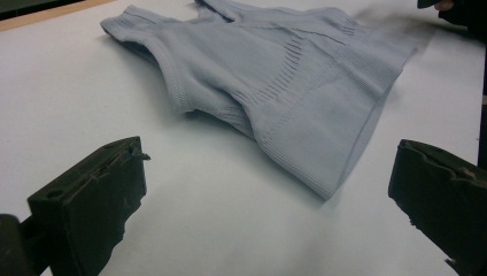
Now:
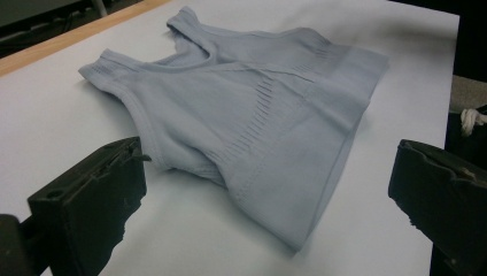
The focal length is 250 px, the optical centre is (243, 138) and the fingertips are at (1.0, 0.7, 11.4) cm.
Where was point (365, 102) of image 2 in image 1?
[399, 70]
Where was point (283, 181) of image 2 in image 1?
[311, 131]
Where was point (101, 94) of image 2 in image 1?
[122, 48]
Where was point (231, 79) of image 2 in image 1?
[259, 36]
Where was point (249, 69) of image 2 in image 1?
[279, 27]
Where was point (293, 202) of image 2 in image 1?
[322, 152]
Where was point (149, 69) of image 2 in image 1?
[175, 22]
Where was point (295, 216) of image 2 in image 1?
[324, 166]
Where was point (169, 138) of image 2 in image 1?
[194, 78]
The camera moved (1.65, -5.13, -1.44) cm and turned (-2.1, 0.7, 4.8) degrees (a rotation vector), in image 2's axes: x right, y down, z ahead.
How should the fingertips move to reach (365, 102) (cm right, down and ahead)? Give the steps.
In image 1: (399, 70)
Lens distortion: small
With the camera's turn undone = (399, 70) rotated by (2.1, -0.7, -4.8) degrees = (390, 48)
Parallax in y = 48 - 102 = -54 px
Pixels from centre = 48 - 138 = -90 px
Depth = (focal length * move down - pixels from centre * move ahead) / parallax = (250 * (-5.13) - (-90) * (-1.44)) / (-54) = (-1282.5 - 129.6) / (-54) = -1412.1 / (-54) = 26.1 cm
Right of the camera = (x - centre x) * depth / focal length = (365 - 243) * 26.1 / 250 = 12.7 cm
Down from the camera = (y - centre y) * depth / focal length = (102 - 138) * 26.1 / 250 = -3.8 cm
From the fingertips = (right, down, depth) - fingertips = (12.7, -3.8, 26.1) - (1.0, 0.7, 11.4) = (11.7, -4.5, 14.7) cm
Between the fingers? no
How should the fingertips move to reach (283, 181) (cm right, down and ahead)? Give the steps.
In image 1: (311, 131)
Lens distortion: small
With the camera's turn undone = (311, 131) rotated by (2.1, -0.7, -4.8) degrees = (307, 116)
Parallax in y = 116 - 181 = -65 px
Pixels from centre = 116 - 138 = -22 px
Depth = (focal length * move down - pixels from centre * move ahead) / parallax = (250 * (-5.13) - (-22) * (-1.44)) / (-65) = (-1282.5 - 31.68) / (-65) = -1314.18 / (-65) = 20.2 cm
Right of the camera = (x - centre x) * depth / focal length = (283 - 243) * 20.2 / 250 = 3.2 cm
Down from the camera = (y - centre y) * depth / focal length = (181 - 138) * 20.2 / 250 = 3.5 cm
From the fingertips = (right, down, depth) - fingertips = (3.2, 3.5, 20.2) - (1.0, 0.7, 11.4) = (2.2, 2.8, 8.8) cm
Between the fingers? no
